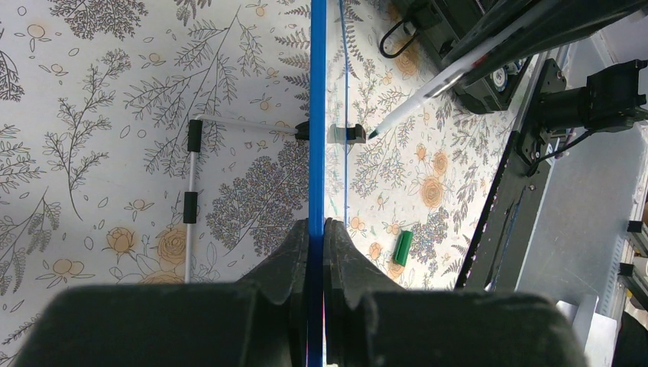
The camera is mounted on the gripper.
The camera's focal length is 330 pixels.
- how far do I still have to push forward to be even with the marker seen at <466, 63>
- About 82 millimetres.
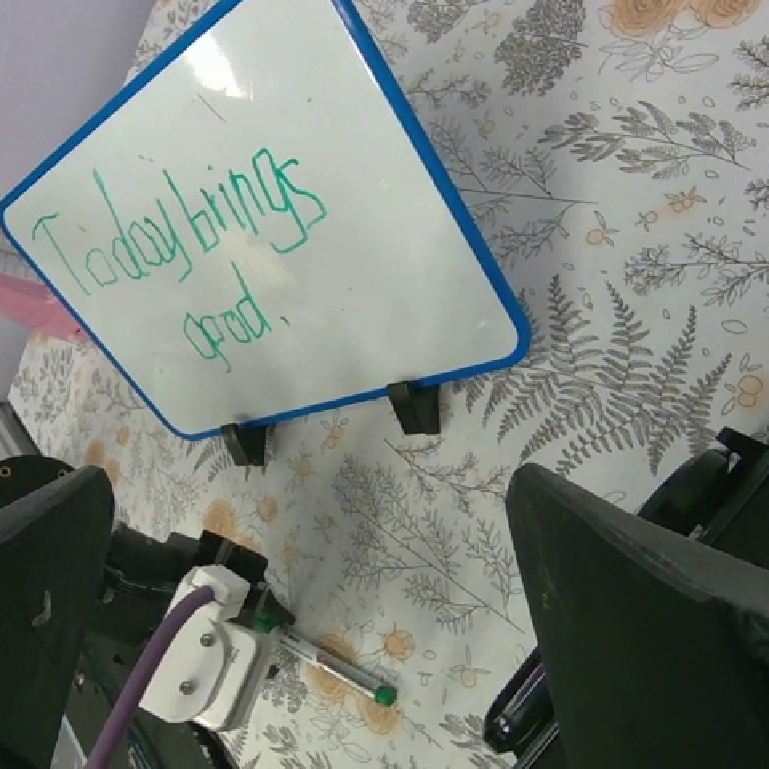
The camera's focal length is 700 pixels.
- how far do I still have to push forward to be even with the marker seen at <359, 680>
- About 49 millimetres.
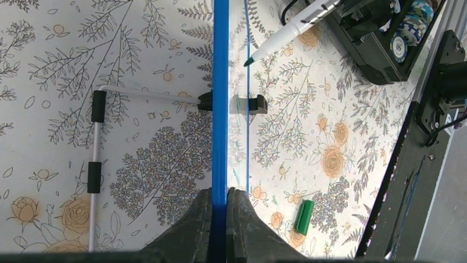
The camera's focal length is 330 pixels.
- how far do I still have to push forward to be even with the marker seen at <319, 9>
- About 92 millimetres.
